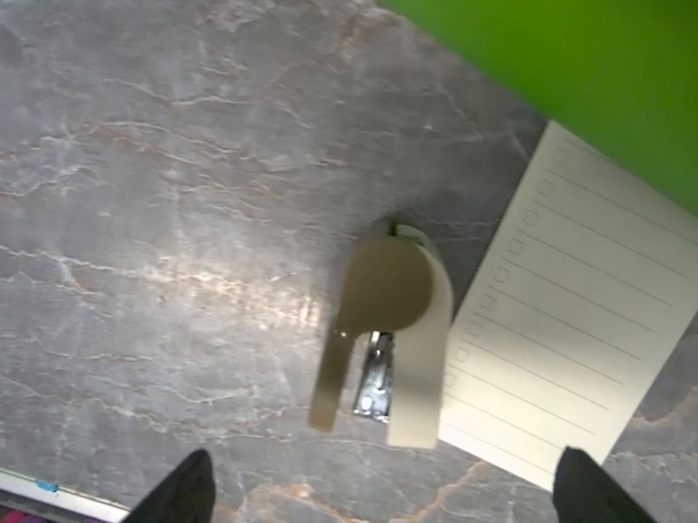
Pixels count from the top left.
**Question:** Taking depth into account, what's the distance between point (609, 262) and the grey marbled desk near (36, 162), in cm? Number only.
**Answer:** 20.0

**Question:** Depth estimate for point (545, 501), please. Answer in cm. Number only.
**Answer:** 15.9

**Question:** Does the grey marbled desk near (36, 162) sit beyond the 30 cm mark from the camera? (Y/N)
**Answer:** N

